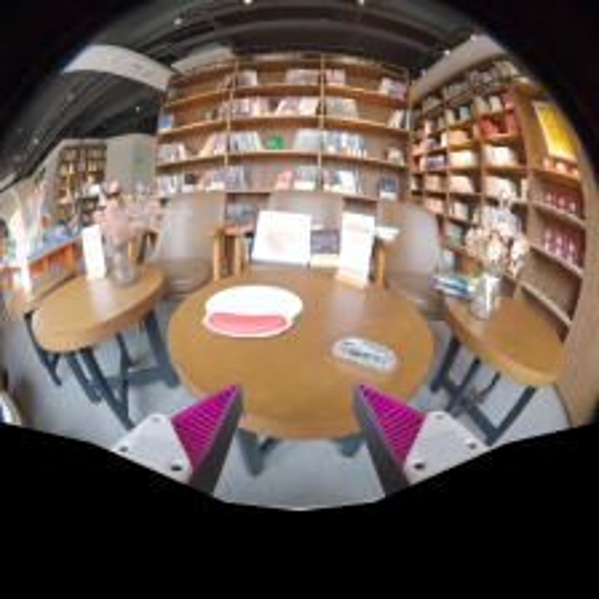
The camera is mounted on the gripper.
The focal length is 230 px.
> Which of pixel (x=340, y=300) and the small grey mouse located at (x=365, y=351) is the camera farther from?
Pixel (x=340, y=300)
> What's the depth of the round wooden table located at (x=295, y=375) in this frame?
357 millimeters
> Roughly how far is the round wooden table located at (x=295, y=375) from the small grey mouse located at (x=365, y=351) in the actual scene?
134 millimeters
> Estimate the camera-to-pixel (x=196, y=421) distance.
100 millimeters
